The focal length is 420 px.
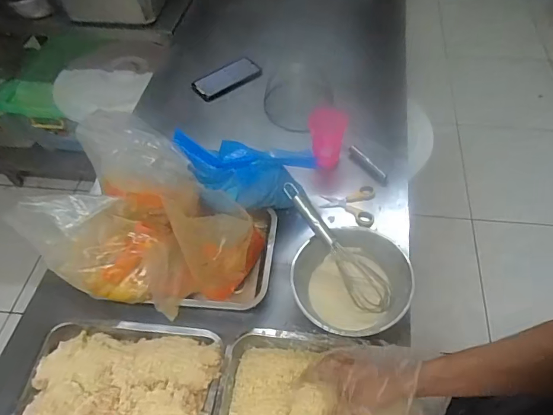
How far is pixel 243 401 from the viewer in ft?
2.037

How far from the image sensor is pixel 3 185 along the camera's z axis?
2267 mm

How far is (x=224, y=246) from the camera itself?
2.144ft

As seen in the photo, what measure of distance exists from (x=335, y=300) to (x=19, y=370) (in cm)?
52.4

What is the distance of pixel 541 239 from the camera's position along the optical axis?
1.711m

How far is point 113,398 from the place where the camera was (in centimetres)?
60.4

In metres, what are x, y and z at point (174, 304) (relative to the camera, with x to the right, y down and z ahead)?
(-0.164, 0.158, 0.702)

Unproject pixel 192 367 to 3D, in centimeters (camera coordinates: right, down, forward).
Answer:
(-12.0, 23.0, 61.9)

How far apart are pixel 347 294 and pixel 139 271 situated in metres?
0.346

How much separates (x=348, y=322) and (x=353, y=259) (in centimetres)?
10.6

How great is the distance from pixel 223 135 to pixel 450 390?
789 millimetres

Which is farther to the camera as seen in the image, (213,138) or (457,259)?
(457,259)

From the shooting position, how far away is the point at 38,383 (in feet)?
2.135

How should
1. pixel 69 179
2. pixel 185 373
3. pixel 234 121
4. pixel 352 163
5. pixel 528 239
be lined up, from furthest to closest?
pixel 69 179
pixel 528 239
pixel 234 121
pixel 352 163
pixel 185 373

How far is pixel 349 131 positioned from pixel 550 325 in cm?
62.3

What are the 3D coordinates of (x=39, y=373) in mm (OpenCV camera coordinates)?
(-353, 249, 661)

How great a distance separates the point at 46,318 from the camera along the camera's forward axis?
0.757m

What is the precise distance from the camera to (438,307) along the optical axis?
1.643 metres

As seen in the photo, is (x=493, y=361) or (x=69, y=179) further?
(x=69, y=179)

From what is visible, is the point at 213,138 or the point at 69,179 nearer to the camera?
the point at 213,138

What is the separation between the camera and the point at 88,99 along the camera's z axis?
1.551m

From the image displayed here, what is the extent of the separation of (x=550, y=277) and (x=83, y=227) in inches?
70.12

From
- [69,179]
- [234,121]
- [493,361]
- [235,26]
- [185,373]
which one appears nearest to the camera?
[493,361]
